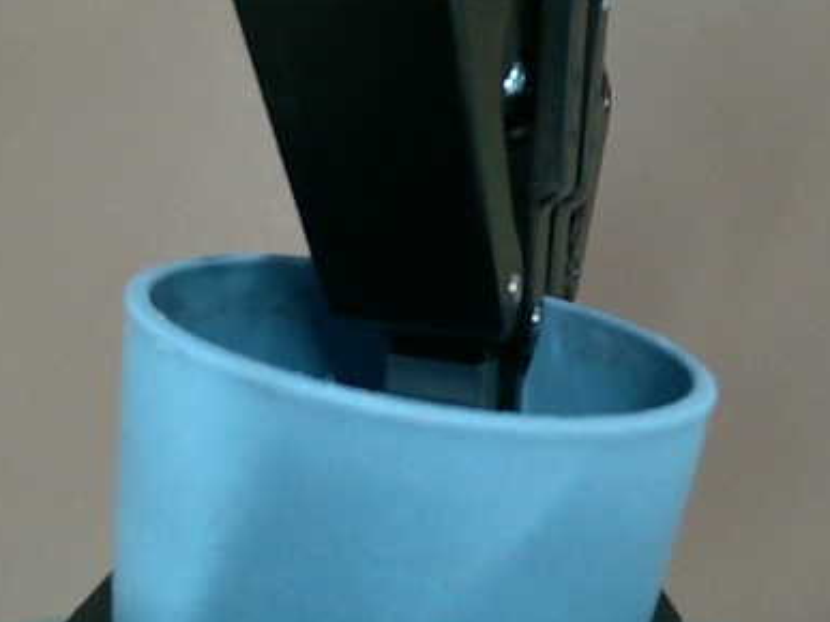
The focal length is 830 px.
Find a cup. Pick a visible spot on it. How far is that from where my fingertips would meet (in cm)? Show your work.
Where the fingertips would meet: pixel (385, 591), depth ≈ 16.4 cm
Cup: pixel (376, 584), depth ≈ 8.6 cm
Ahead = object depth − fingertip depth = 8.6 − 16.4 = -7.8 cm
Right of the fingertips ≈ 0.4 cm
Down from the fingertips ≈ -3.0 cm
Distance = √(ahead² + right² + down²) = √((-7.8)² + 0.4² + (-3.0)²) = 8.4 cm
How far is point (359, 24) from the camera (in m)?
0.103
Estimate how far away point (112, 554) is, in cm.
47.7
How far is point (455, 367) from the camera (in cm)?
13.7
